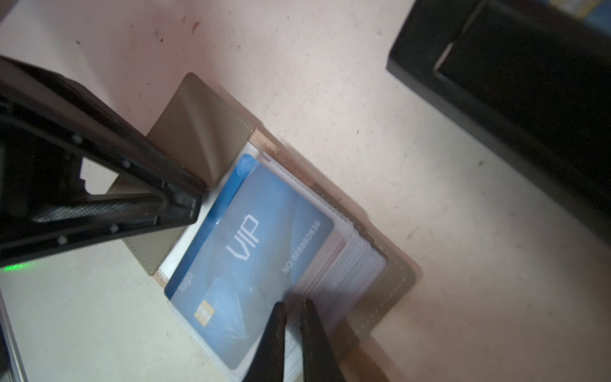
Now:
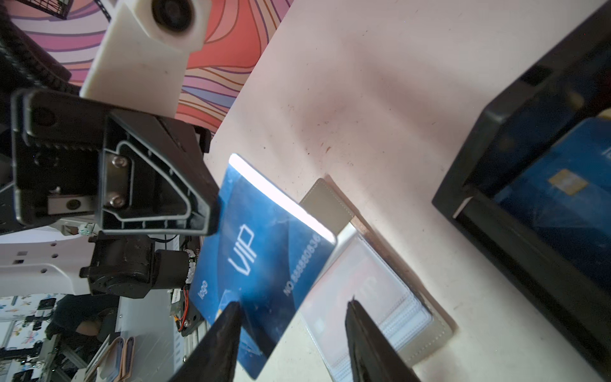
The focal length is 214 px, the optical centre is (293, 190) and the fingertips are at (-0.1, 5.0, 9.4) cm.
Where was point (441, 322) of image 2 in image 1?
[399, 266]
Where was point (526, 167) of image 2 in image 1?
out of view
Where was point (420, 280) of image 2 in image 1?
[361, 208]
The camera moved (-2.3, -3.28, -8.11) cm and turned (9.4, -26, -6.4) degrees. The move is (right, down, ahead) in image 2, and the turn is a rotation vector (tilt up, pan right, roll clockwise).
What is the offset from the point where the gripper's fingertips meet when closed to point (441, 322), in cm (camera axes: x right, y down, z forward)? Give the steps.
In image 1: (399, 266)
Lens distortion: small
With the camera's turn undone = (399, 266) rotated by (-9.4, 26, 6.4) degrees = (576, 386)
Parallax in x = 576 - 441 = 135 px
Pixels from centre = 576 - 293 = 283 px
Depth = (focal length * move right - pixels from centre * move ahead) / parallax = (214 * (-2.3) - 283 * (-8.11)) / 135 = (-492.2 - (-2295.13)) / 135 = 1802.93 / 135 = 13.4 cm
Right of the camera ~ 9.3 cm
Down from the camera ~ 7.8 cm
Offset = (right, down, depth) - fingertips = (9.3, 7.8, 13.4) - (-0.1, 5.0, 9.4) = (9.4, 2.8, 4.0) cm
Between the fingers? no
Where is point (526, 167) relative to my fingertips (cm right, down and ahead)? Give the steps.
In image 1: out of view, so can't triangulate
Estimated depth ~ 12.0 cm
Right of the camera = (x - centre x) * depth / focal length = (526 - 293) * 12.0 / 214 = 13.1 cm
Down from the camera = (y - centre y) * depth / focal length = (167 - 190) * 12.0 / 214 = -1.3 cm
Offset = (right, down, depth) - fingertips = (13.1, -1.3, 12.0) - (-0.1, 5.0, 9.4) = (13.2, -6.3, 2.6) cm
Between the fingers? no
